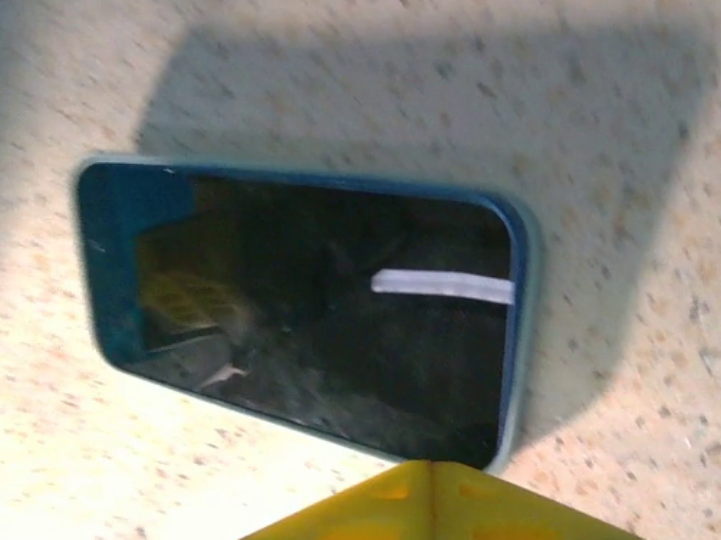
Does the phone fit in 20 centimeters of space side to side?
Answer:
yes
